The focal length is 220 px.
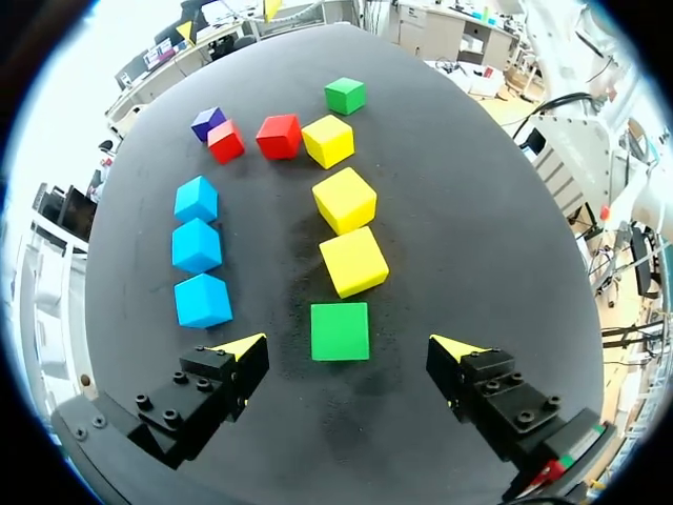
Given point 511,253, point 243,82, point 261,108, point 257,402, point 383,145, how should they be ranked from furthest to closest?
1. point 243,82
2. point 261,108
3. point 383,145
4. point 511,253
5. point 257,402

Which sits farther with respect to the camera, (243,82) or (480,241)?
(243,82)

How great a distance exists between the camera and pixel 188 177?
0.193 meters

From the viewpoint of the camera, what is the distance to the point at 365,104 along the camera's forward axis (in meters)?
0.206

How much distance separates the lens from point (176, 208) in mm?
143

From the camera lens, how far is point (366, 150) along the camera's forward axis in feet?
0.599

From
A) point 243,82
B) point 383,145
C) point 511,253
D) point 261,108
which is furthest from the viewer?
point 243,82

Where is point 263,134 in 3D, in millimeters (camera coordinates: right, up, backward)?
(-71, 106, -160)

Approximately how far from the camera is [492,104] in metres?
1.322

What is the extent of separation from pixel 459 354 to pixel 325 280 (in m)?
0.097

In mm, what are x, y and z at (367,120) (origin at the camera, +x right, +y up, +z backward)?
(22, 141, -196)

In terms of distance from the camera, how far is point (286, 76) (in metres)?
0.247

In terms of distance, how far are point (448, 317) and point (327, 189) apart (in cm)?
11.7

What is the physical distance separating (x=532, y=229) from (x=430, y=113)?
0.165 metres

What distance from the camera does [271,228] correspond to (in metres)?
0.164

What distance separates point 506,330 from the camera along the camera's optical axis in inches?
5.04

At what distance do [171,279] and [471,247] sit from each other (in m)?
0.257

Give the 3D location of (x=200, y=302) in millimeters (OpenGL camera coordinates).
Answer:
(-93, -29, -118)

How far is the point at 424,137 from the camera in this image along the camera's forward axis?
18.6cm

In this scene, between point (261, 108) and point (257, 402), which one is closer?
point (257, 402)

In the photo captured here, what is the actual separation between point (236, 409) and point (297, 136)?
20.6 cm

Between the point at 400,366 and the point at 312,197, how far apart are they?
5.51 inches

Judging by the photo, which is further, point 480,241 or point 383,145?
point 383,145
